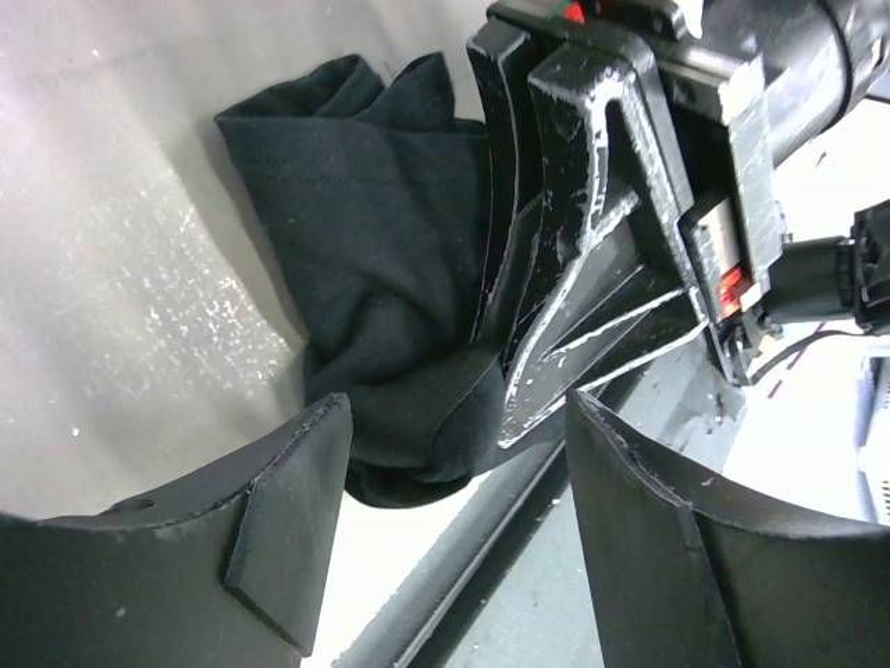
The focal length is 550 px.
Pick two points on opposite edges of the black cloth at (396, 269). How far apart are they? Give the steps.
Real size ~ 14.2 cm
Opposite edges: (330, 63), (466, 483)
Size in pixels = sqrt((466 - 330)**2 + (483 - 63)**2) = 441 px
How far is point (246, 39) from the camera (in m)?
0.166
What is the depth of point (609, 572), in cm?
10.4
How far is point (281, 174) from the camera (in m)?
0.149
